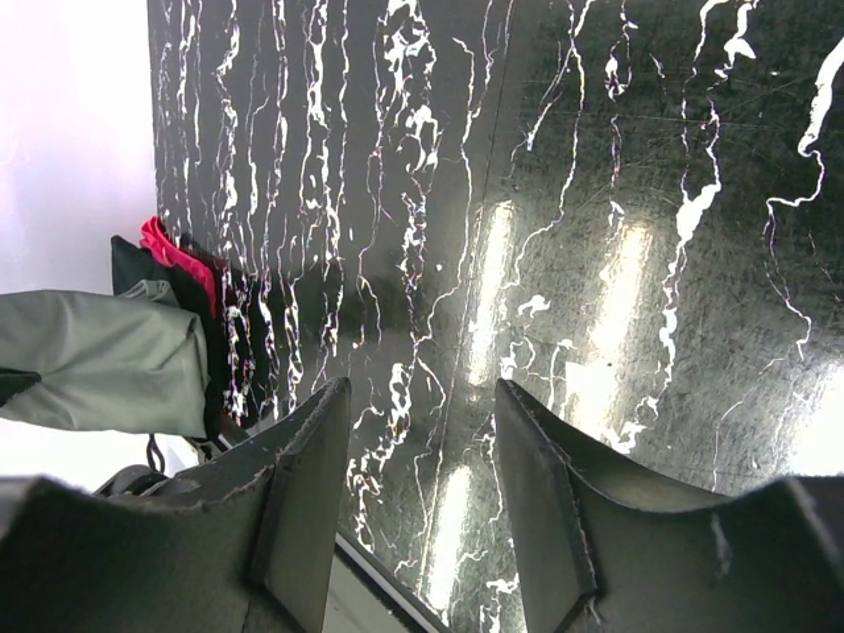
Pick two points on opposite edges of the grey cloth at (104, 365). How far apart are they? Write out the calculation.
Real span ≈ 15.6 cm
Edge pixels: (104, 296), (104, 429)
Span in pixels = 429 - 296 = 133 px
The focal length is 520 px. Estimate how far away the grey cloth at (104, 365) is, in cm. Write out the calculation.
Distance = focal length × real span / span in pixels = 520 × 15.6 / 133 = 61.0 cm
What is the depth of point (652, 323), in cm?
26.4
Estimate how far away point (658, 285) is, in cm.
25.9
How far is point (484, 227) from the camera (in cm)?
33.0
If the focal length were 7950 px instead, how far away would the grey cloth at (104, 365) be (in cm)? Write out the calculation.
Distance = focal length × real span / span in pixels = 7950 × 15.6 / 133 = 932.5 cm
